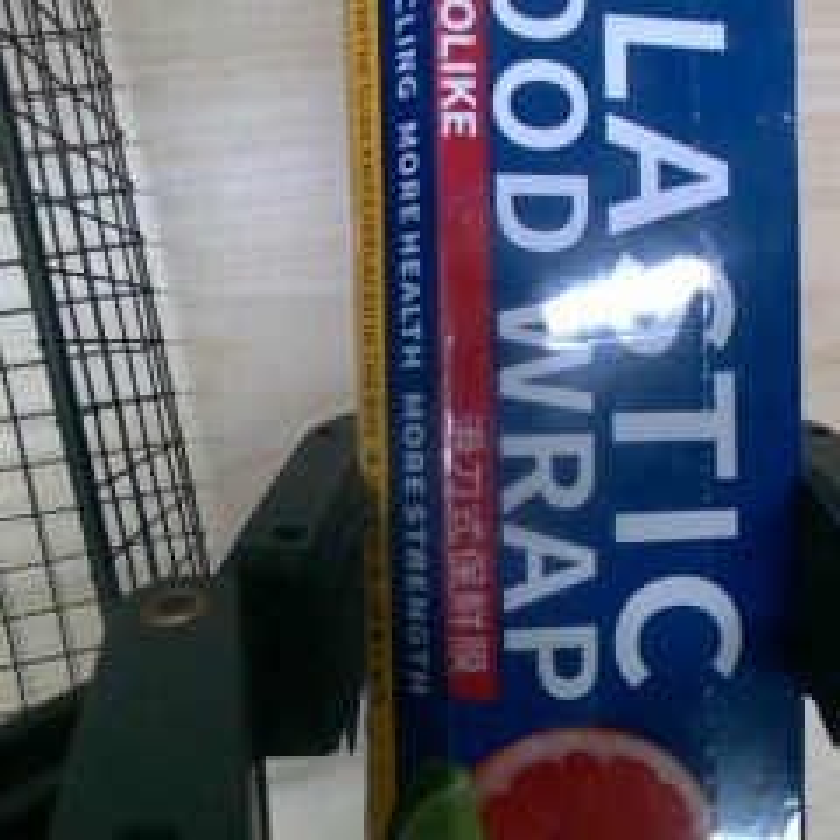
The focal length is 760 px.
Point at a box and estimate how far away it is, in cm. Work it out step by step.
Position in the image: (575, 176)
Opposite edges: (363, 422), (801, 415)
Apparent span = √((801 - 363)² + (422 - 415)²) = 438 px
Actual span ≈ 4.8 cm
Distance = focal length · actual span / apparent span = 760 · 4.8 / 438 = 8.3 cm
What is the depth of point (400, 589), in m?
0.080
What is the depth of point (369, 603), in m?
0.082
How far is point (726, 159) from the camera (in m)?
0.084
